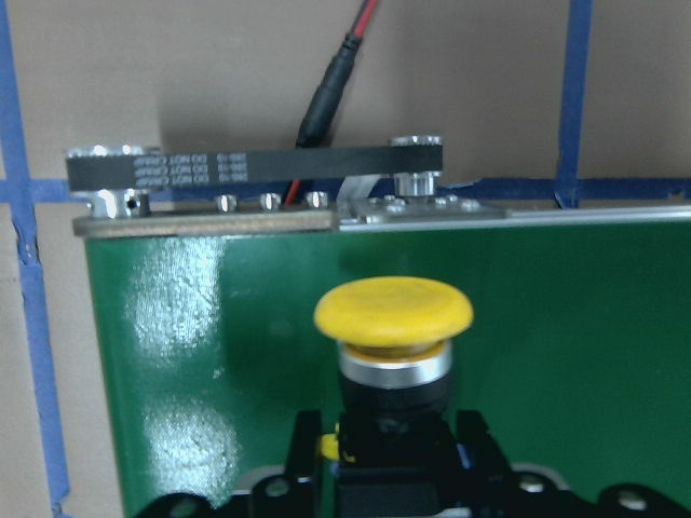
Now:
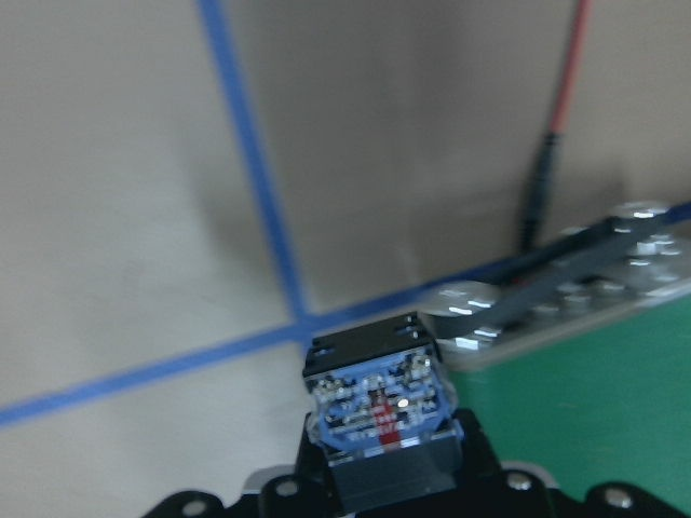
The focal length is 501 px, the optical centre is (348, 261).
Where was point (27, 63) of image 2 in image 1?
out of view
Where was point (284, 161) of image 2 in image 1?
out of view
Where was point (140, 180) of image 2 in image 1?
out of view
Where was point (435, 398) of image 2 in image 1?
moved
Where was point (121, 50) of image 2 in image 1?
out of view
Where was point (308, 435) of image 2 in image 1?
on the gripper
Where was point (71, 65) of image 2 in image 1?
out of view
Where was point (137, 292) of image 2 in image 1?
out of view
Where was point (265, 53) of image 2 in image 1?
out of view
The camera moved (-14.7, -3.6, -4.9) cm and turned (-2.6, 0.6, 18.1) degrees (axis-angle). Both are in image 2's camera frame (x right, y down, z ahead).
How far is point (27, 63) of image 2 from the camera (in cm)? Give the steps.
Match in image 1: out of view, so can't triangulate
Depth by eye ≈ 21.2 cm
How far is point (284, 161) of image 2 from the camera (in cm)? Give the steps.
Match in image 1: out of view, so can't triangulate
Depth by eye ≈ 23.7 cm
